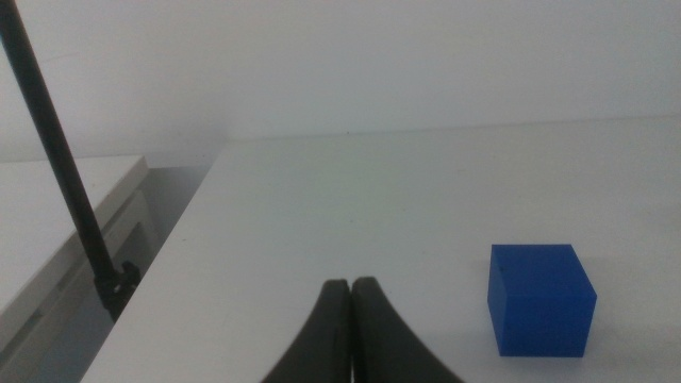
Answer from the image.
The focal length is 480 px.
Q: To correct an aim that landed on the blue cube at (540,300) when the thin dark pole at (64,182) was the target, which way in the image should it move, left or right?
A: left
Q: Which fits the blank to make this true, farther from or closer to: 'the thin dark pole at (64,182) is ___ the camera than the blue cube at (540,300)'?
A: farther from
Q: Would a hand coming straight in from the left edge of the frame pass the thin dark pole at (64,182)'s horizontal position before reaching the blue cube at (540,300)'s?
A: yes
